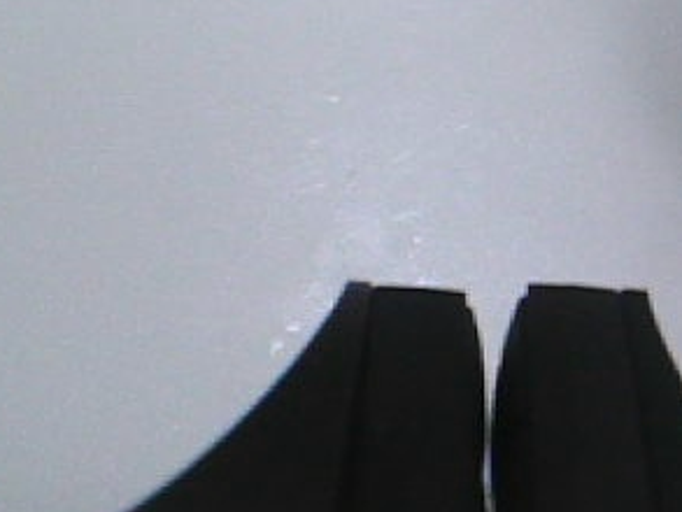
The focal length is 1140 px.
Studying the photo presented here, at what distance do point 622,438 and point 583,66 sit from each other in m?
0.51

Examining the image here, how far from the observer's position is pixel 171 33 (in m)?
0.63

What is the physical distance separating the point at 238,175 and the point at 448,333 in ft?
1.53

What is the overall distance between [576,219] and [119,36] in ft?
0.91

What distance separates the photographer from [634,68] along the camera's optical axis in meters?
0.57

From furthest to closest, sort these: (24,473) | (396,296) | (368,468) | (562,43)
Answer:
(562,43) → (24,473) → (396,296) → (368,468)

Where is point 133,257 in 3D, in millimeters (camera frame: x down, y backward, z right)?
(-1, -547, -94)

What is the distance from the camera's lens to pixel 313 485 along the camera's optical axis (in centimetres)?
8.3

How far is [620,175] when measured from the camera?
0.53 meters

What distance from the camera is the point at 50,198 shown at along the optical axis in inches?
22.64

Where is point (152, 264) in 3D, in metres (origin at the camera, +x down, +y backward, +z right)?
(0.003, -0.543, -0.085)

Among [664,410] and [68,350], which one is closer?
[664,410]

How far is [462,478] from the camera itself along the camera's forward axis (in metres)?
0.09

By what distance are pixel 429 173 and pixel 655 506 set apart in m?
0.47

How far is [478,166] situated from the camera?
0.55 m

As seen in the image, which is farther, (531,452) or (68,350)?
(68,350)

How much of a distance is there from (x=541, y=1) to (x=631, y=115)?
0.10 metres

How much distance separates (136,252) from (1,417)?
0.09 metres

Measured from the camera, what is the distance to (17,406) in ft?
1.67

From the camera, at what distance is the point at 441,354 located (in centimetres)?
10.5

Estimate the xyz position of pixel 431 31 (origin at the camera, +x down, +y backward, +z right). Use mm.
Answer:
(-121, -608, 48)

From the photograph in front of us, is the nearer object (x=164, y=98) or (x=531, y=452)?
(x=531, y=452)

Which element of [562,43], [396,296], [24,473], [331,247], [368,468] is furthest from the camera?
[562,43]
